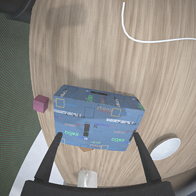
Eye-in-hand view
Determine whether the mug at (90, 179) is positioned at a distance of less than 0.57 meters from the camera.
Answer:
Yes
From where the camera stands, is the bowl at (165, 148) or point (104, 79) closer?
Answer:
Point (104, 79)
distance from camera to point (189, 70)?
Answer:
~0.198 meters
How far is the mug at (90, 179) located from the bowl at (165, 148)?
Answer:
~0.315 meters
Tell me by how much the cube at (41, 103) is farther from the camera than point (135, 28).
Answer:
~0.045 meters
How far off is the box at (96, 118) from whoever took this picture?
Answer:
~0.189 meters
